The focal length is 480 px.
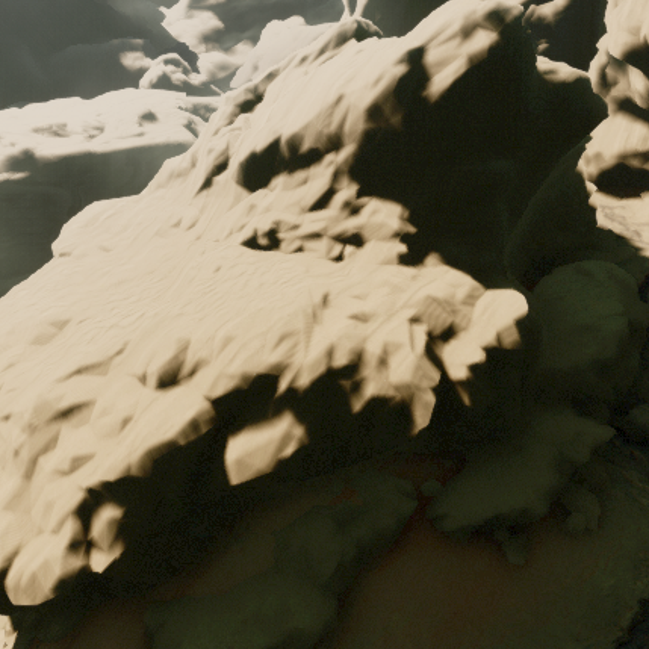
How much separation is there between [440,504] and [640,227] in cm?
2087

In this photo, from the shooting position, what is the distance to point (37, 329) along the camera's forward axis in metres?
15.4

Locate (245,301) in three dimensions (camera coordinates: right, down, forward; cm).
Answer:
(-209, -56, 1259)

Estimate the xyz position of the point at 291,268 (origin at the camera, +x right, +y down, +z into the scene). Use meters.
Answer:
(-0.96, -1.50, 13.49)

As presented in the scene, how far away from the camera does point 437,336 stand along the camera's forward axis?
464 inches

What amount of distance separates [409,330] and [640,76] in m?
22.6

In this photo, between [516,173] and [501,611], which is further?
[516,173]

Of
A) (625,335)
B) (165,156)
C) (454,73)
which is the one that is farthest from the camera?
(165,156)

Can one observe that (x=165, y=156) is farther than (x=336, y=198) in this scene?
Yes

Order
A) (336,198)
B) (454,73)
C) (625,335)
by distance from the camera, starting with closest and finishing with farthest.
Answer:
(454,73), (336,198), (625,335)

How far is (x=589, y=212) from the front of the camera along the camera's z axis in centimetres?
2396

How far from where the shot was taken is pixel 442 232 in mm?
13413

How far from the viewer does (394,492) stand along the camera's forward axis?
1226 centimetres

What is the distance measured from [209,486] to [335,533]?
3356mm

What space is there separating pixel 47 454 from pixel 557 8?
118 ft

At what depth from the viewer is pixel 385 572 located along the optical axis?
11.3 metres

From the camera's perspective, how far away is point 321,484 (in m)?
12.8

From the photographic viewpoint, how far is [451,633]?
1039 cm

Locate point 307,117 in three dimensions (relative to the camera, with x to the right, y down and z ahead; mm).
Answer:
(-555, -6130, 14967)

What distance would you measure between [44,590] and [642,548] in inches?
542

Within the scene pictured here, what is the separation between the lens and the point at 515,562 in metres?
11.2

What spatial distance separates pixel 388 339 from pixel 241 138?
11295mm
